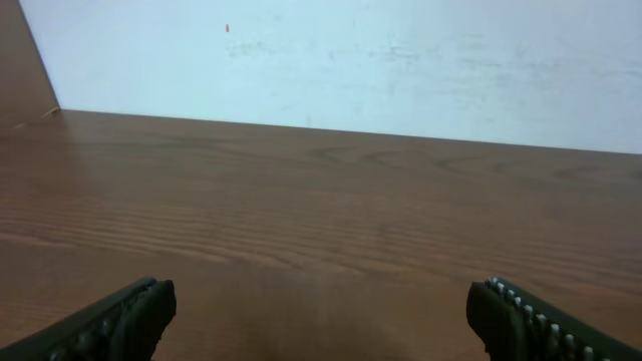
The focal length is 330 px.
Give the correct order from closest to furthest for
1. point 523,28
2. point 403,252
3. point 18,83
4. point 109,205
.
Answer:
point 403,252
point 109,205
point 523,28
point 18,83

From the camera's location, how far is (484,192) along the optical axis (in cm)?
46.1

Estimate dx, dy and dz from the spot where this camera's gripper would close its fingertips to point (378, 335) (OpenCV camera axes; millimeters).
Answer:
(46, 94, 172)

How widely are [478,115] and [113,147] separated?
2.027 feet

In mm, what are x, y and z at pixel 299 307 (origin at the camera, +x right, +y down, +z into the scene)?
(-21, 111, 287)

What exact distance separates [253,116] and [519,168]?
467 mm

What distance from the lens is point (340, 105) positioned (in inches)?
23.06

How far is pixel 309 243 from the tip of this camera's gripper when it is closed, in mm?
263

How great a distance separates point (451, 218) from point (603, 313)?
0.539 feet

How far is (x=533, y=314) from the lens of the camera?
7.3cm

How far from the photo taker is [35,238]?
1.116 feet

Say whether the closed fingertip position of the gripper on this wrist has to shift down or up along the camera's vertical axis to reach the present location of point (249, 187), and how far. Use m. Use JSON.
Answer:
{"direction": "up", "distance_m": 0.025}

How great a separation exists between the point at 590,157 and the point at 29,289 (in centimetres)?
79.9

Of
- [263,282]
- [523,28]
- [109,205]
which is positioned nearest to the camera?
[263,282]

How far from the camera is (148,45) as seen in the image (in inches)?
21.89

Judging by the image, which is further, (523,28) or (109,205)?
(523,28)

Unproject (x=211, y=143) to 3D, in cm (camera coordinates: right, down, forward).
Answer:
(-18.8, -6.2, 54.4)

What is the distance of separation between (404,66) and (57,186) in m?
0.54

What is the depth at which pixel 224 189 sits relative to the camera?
1.431 feet

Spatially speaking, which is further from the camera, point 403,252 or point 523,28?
point 523,28

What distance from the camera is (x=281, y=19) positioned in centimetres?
51.9

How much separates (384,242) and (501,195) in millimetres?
209

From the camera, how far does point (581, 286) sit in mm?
322

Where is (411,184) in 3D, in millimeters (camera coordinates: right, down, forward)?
(127, 5, 470)

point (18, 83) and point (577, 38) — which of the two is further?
point (18, 83)

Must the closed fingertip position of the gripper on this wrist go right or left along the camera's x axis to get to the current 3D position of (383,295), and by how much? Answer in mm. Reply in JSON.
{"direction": "right", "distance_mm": 57}

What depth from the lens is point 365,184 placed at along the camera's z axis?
1.522 ft
